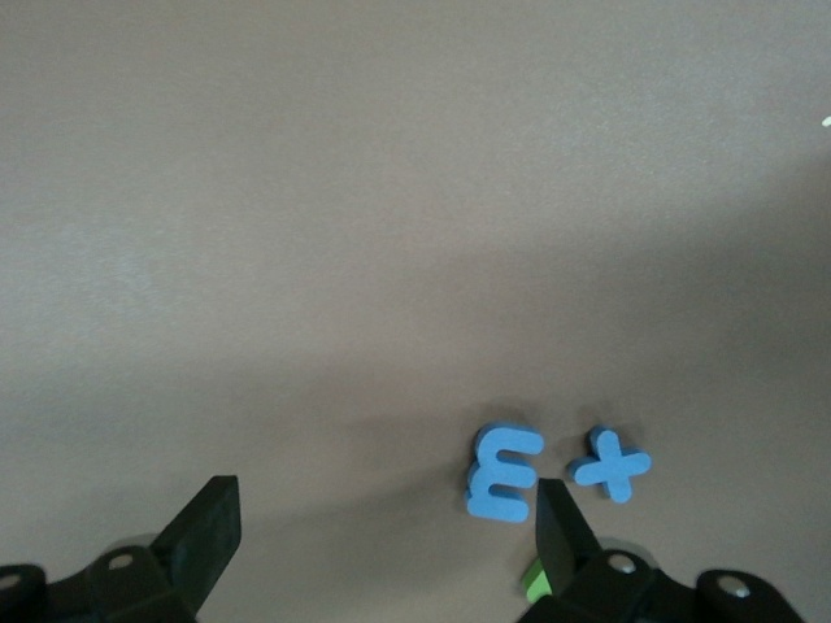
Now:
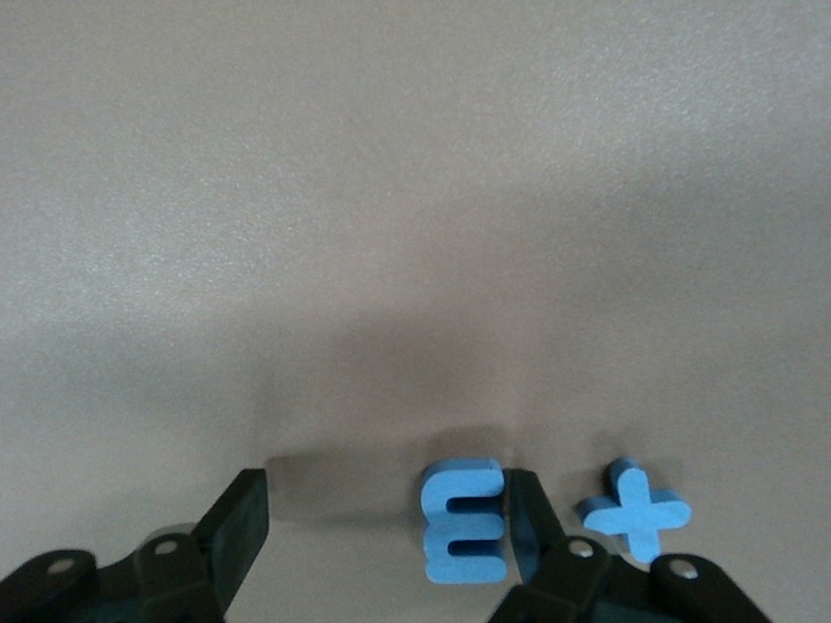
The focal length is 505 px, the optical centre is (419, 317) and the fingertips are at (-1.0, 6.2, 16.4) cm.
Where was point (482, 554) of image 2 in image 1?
[513, 498]
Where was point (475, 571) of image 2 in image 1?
[504, 511]
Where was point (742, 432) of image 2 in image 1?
[687, 403]
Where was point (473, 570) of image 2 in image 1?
[503, 509]
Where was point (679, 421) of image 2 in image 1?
[641, 395]
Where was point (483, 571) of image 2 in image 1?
[510, 511]
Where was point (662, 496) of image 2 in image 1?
[630, 451]
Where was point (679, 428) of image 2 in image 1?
[641, 402]
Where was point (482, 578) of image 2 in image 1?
[508, 517]
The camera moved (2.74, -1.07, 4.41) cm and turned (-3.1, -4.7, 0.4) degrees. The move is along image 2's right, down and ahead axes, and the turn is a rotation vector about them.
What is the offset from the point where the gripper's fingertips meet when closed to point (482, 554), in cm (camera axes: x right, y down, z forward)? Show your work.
Match in image 1: (513, 498)
Lens distortion: small
Without the rotation = (513, 498) rotated by (3.1, 4.7, -0.4) degrees = (556, 470)
Parallax in y = 470 - 554 = -84 px
Pixels from centre = 470 - 317 = 153 px
Depth = (focal length * move down - pixels from centre * move ahead) / parallax = (505 * (-1.07) - 153 * 4.41) / (-84) = (-540.35 - 674.73) / (-84) = -1215.08 / (-84) = 14.5 cm
Right of the camera = (x - centre x) * depth / focal length = (482 - 419) * 14.5 / 505 = 1.8 cm
Down from the camera = (y - centre y) * depth / focal length = (554 - 317) * 14.5 / 505 = 6.8 cm
Offset = (right, down, depth) - fingertips = (1.8, 6.8, 14.5) - (-1.0, 6.2, 16.4) = (2.8, 0.6, -1.9) cm
If I closed now, would that point be between the fingertips? maybe
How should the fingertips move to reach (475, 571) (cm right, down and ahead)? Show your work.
Match in image 1: (504, 511)
Lens distortion: small
Without the rotation = (504, 511) rotated by (3.1, 4.7, -0.4) degrees = (547, 483)
Parallax in y = 483 - 571 = -88 px
Pixels from centre = 483 - 317 = 166 px
Depth = (focal length * move down - pixels from centre * move ahead) / parallax = (505 * (-1.07) - 166 * 4.41) / (-88) = (-540.35 - 732.06) / (-88) = -1272.41 / (-88) = 14.5 cm
Right of the camera = (x - centre x) * depth / focal length = (475 - 419) * 14.5 / 505 = 1.6 cm
Down from the camera = (y - centre y) * depth / focal length = (571 - 317) * 14.5 / 505 = 7.3 cm
Offset = (right, down, depth) - fingertips = (1.6, 7.3, 14.5) - (-1.0, 6.2, 16.4) = (2.6, 1.1, -1.9) cm
If I closed now, would that point be between the fingertips? maybe
